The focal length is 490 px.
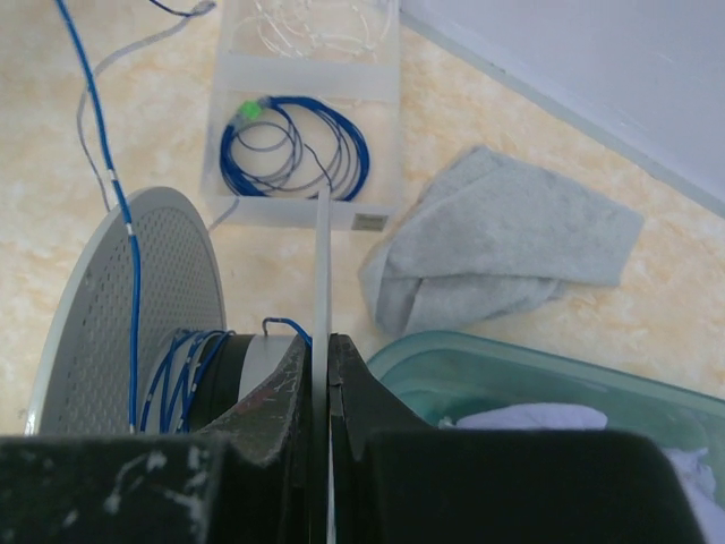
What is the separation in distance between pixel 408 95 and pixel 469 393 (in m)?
0.31

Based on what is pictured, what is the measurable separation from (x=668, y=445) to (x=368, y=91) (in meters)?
0.42

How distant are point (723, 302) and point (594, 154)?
194 millimetres

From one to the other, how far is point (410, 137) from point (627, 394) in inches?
12.06

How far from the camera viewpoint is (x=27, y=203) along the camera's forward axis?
1.437 ft

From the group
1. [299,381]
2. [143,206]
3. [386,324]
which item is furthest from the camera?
[386,324]

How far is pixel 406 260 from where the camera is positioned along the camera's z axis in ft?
1.45

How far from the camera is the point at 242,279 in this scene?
443mm

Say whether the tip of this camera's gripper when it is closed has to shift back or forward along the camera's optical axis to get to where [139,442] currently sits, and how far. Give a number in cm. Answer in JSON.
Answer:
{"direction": "back", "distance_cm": 11.6}

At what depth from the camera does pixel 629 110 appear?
53.1 centimetres

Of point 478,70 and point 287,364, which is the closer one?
point 287,364

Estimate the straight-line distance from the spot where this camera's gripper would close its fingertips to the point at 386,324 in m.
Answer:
0.29

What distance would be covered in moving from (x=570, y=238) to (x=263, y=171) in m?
0.30

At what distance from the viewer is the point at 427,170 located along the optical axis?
1.640 ft

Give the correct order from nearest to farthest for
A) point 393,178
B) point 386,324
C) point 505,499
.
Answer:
point 505,499 < point 386,324 < point 393,178

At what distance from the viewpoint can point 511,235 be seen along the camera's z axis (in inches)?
17.27

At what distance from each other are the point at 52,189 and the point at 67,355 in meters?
0.41

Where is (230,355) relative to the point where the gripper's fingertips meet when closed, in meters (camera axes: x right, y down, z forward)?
(-0.038, 0.009, 0.032)

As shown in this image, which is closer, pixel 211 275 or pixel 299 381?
pixel 299 381

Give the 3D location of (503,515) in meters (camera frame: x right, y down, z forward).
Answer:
(0.009, 0.015, 0.031)

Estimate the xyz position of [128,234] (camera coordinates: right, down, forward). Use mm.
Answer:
(-73, -12, 150)

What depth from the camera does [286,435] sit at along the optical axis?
0.07m

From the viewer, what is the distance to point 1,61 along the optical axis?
477 millimetres

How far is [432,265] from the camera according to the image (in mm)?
440

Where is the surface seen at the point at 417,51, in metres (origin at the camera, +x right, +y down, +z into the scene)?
(0.060, -0.243, 0.544)

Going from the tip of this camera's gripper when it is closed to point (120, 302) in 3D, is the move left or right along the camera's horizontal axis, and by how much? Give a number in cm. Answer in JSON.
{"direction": "left", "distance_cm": 6.3}
